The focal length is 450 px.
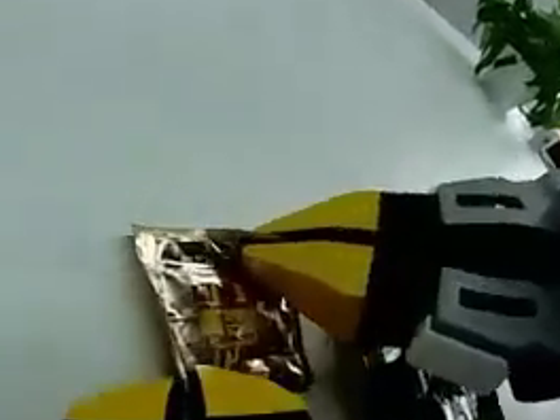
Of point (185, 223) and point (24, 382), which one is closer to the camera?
point (24, 382)

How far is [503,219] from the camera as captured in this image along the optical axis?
5.76 inches

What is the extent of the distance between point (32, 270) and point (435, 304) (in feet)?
0.39

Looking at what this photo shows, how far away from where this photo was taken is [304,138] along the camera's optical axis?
10.18 inches

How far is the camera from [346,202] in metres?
0.16

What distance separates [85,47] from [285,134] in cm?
11.7

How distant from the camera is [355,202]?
0.16m

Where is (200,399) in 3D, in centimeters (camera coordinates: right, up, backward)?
(-1.7, -4.6, -10.0)

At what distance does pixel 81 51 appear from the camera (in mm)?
179

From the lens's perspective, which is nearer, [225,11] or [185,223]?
[185,223]

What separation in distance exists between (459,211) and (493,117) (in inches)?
30.59

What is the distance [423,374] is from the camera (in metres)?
0.20

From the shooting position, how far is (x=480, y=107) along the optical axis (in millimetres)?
773

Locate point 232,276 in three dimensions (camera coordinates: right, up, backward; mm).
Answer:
(-16, -24, -158)

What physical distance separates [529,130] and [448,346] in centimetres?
135.7

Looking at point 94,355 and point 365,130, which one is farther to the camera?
point 365,130

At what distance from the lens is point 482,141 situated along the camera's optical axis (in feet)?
1.98

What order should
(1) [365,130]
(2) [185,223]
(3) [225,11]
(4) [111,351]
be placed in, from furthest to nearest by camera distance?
(1) [365,130] > (3) [225,11] > (2) [185,223] > (4) [111,351]

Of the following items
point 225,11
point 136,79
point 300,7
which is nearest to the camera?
point 136,79

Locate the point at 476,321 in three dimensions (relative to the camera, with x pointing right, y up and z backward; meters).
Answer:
(0.059, -0.033, -0.120)

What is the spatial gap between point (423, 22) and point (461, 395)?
0.94 metres

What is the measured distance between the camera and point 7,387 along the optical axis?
95mm

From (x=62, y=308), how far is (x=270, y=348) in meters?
0.07
